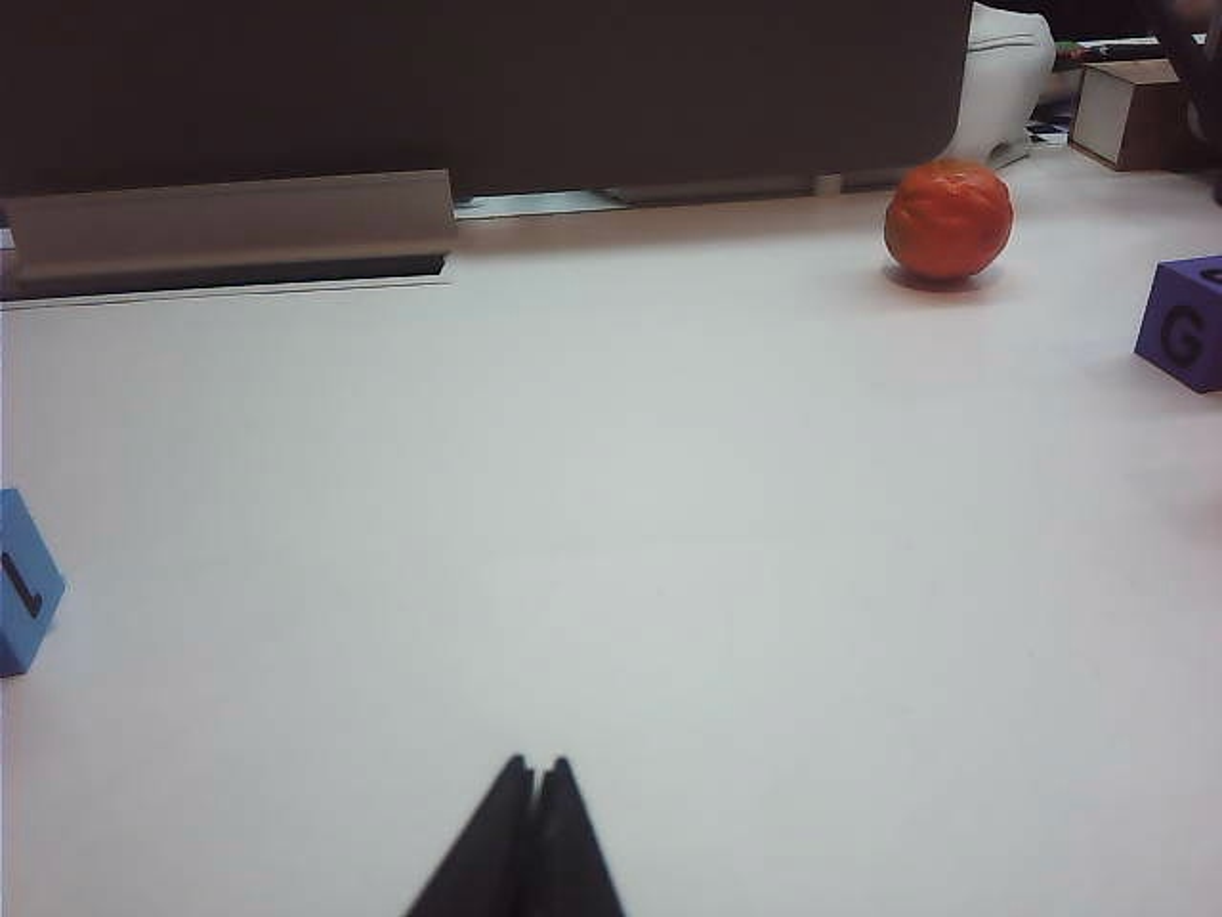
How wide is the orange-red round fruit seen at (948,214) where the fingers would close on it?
7.7 cm
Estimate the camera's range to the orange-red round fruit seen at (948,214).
54.1 cm
